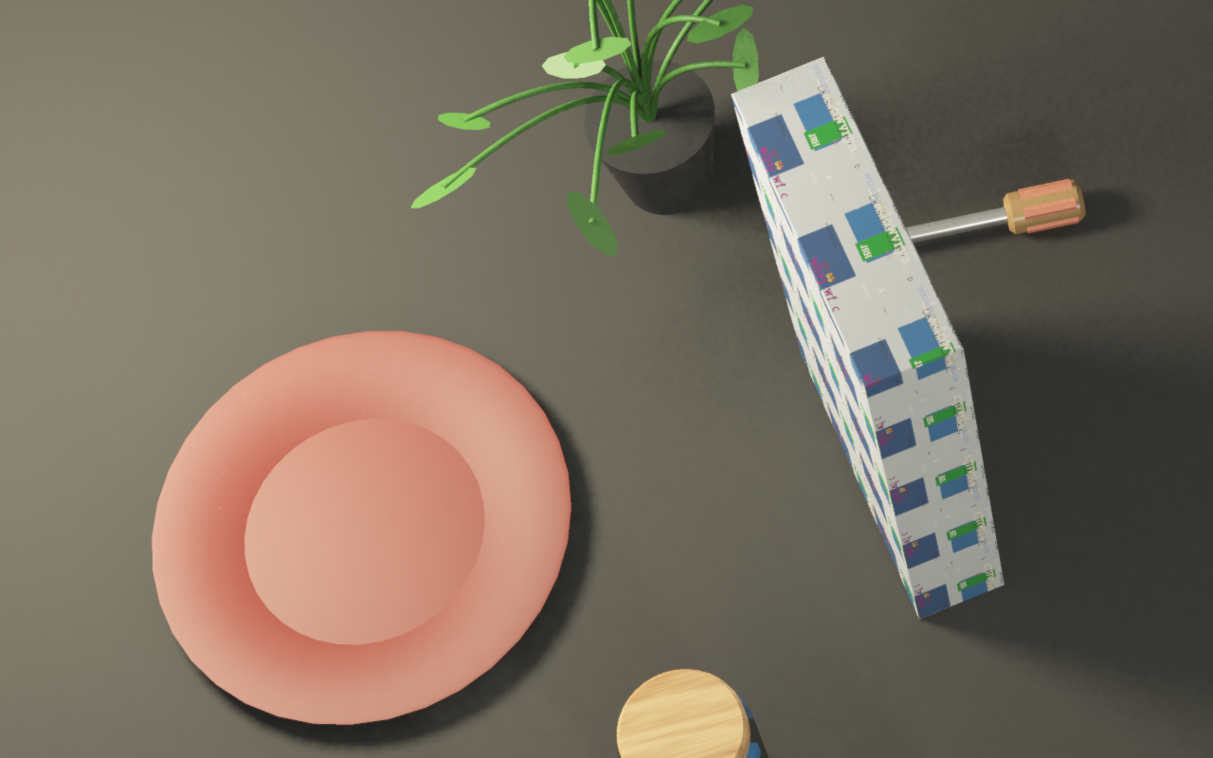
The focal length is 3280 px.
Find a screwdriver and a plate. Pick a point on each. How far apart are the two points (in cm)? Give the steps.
Screwdriver: at (1016, 212), depth ≈ 197.6 cm
Plate: at (361, 527), depth ≈ 198.1 cm
Offset in the image plane ≈ 43.7 cm
Depth offset = 198.1 - 197.6 = 0.5 cm
Distance = √(offset in the image plane² + depth offset²) = √(43.7² + 0.5²) = 43.7 cm
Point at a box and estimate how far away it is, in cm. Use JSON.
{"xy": [873, 335], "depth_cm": 164.2}
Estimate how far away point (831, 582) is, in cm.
191.6
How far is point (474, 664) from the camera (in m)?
1.92
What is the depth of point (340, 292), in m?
2.06
